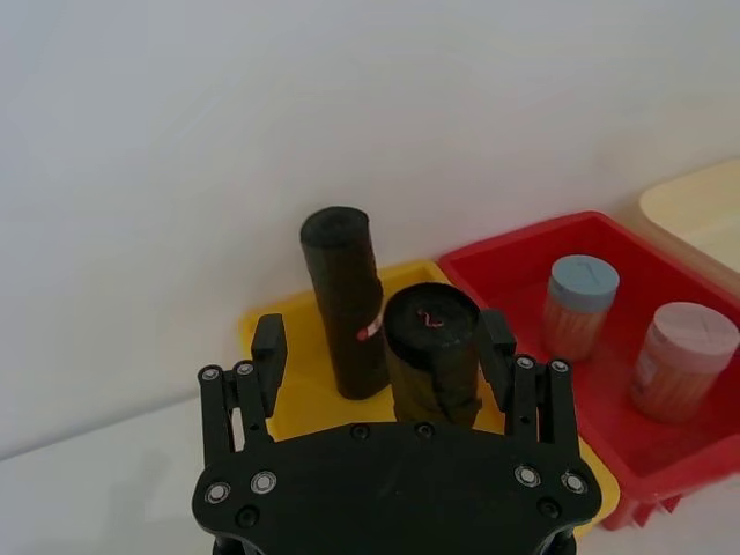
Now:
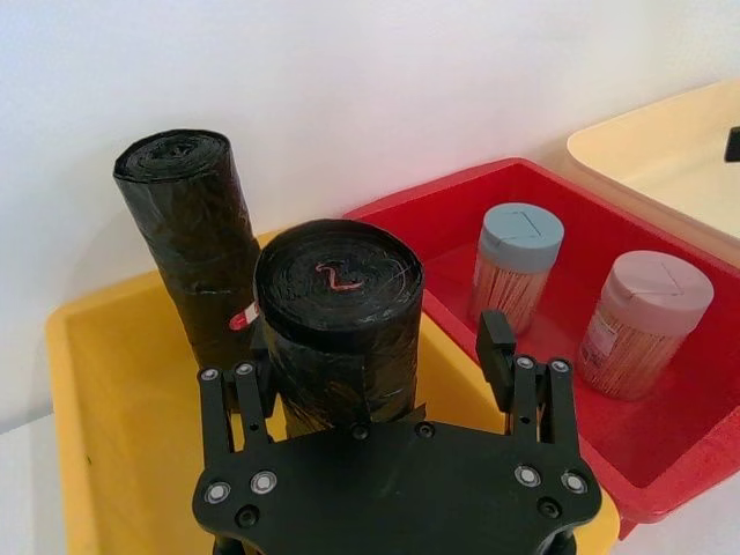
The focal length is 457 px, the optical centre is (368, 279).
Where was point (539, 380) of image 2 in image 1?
on the gripper
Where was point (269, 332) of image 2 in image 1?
[396, 346]
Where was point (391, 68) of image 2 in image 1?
[483, 151]
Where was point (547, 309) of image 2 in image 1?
[609, 343]
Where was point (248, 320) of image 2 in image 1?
[368, 334]
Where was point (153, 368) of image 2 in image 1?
[296, 362]
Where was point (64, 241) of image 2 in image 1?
[252, 272]
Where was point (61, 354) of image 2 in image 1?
[248, 347]
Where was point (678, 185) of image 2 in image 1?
out of view
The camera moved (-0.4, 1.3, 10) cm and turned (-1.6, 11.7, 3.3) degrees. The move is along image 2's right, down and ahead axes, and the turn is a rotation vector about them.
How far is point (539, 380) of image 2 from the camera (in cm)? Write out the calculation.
Same point in image 1: it moves with the camera, so can't triangulate
Depth ≈ 14.9 cm
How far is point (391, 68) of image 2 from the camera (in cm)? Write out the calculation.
Same point in image 1: (483, 151)
Lens distortion: small
Without the rotation = (483, 151) rotated by (1.6, -11.7, -3.3) degrees = (380, 137)
Parallax in y = 137 − 68 = 69 px
Pixels from centre = 137 − 279 = -142 px
Depth = (focal length × move down − pixels from centre × move ahead) ÷ parallax = (457 × 1.3 − (-142) × 10) ÷ 69 = (594.1 − (-1420)) ÷ 69 = 2014.1 ÷ 69 = 29.2 cm
